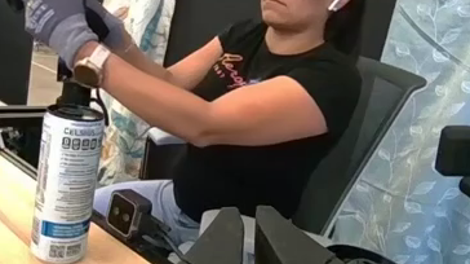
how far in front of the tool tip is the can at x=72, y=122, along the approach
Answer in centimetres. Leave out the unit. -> 28.4
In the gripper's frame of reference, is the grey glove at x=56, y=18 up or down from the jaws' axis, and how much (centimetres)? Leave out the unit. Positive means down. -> -4.2
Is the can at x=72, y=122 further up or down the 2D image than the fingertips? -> up
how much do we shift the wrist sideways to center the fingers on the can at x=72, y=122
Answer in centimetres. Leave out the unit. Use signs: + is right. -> -13.8
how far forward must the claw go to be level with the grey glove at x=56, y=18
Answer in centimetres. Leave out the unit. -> 37.7
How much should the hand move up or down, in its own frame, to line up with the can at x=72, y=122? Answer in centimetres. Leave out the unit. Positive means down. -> 4.8
